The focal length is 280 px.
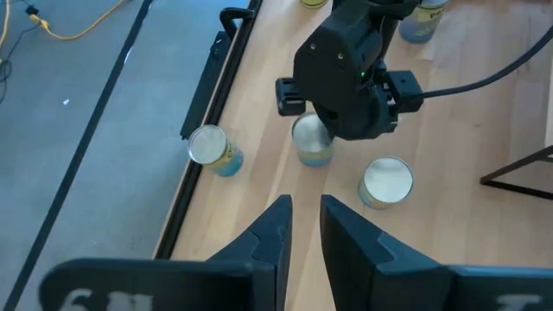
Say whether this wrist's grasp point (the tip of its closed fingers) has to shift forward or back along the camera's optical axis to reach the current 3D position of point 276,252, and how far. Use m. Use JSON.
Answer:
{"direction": "back", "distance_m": 0.047}

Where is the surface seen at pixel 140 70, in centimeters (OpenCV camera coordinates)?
(-85.8, -54.6, 171.9)

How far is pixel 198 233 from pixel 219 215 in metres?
0.051

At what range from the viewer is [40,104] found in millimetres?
1786

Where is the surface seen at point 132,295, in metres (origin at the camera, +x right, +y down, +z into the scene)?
(-0.019, 0.018, 0.036)

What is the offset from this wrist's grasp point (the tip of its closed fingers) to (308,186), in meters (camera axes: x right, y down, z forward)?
(0.043, 0.031, 0.401)

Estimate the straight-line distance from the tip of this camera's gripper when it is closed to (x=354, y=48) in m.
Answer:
0.160

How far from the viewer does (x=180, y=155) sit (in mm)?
1492

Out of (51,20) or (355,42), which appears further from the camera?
(51,20)

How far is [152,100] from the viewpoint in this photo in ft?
5.362

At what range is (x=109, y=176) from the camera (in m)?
1.538

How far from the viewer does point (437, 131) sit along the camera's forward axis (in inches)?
19.55

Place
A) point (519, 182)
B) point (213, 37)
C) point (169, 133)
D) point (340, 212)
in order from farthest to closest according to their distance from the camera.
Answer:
point (213, 37) > point (169, 133) > point (519, 182) > point (340, 212)

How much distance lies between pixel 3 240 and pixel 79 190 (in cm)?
49.9

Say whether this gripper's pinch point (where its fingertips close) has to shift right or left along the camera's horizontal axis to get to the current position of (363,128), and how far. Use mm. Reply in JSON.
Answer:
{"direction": "right", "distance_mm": 79}

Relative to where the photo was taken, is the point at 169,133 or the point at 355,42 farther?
the point at 169,133

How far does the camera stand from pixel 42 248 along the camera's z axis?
1.488m

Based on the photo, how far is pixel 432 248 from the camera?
44.6 cm

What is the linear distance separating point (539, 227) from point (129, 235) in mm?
1554

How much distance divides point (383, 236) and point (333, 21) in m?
0.196

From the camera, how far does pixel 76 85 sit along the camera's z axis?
1.781m

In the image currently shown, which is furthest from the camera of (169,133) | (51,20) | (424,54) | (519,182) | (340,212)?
(51,20)

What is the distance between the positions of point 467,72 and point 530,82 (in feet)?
0.332

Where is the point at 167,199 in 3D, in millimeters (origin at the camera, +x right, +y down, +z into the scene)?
(-574, 212, 1431)

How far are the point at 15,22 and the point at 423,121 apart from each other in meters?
2.858

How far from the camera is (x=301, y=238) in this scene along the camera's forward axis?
1.596ft

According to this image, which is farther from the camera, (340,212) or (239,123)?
(239,123)
